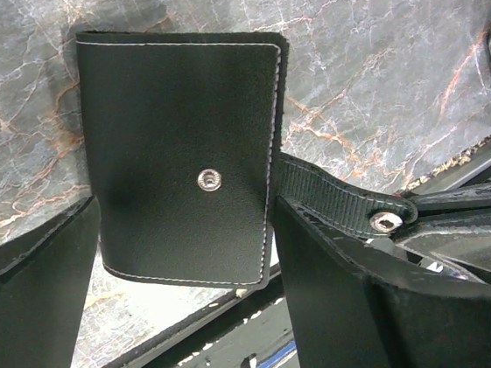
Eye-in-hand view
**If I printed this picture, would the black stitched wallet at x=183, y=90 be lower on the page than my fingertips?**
no

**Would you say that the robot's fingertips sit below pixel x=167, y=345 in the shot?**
no

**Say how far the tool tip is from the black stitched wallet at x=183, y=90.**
~47 millimetres

